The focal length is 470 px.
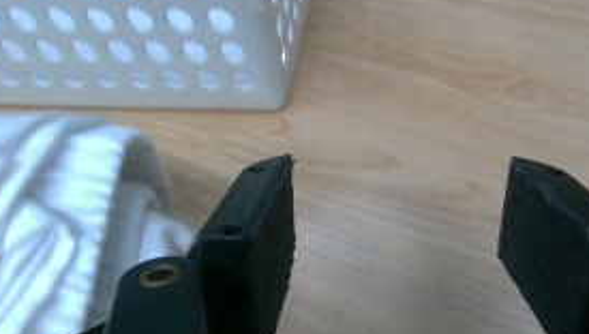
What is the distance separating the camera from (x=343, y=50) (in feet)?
0.741

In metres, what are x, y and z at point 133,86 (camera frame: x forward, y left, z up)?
(0.211, 0.068, 0.035)

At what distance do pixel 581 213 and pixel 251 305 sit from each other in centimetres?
5.5

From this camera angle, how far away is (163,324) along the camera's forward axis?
6.0 centimetres

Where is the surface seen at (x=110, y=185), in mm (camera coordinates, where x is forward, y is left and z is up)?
(131, 48, -5)

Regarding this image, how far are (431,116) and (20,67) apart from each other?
6.95 inches

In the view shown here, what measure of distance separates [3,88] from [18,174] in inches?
5.21

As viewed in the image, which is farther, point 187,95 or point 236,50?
point 187,95

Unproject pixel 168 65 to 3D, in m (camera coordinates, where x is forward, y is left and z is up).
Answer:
(0.197, 0.050, 0.041)

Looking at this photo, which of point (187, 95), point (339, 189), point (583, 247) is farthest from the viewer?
point (187, 95)

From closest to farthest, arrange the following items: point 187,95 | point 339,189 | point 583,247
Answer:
point 583,247
point 339,189
point 187,95

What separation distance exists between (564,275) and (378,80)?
0.497 feet

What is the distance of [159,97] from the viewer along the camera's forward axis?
21.4 centimetres

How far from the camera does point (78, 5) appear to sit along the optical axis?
18.1 centimetres

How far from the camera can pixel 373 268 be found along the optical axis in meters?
0.162

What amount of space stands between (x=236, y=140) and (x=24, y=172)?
0.314 ft

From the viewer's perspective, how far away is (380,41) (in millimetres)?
226

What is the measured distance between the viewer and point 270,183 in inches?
3.58

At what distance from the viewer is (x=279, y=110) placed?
8.29 inches

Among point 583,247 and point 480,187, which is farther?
point 480,187

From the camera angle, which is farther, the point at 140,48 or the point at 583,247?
the point at 140,48

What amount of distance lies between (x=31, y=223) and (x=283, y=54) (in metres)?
0.115

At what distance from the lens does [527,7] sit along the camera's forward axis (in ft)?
0.738
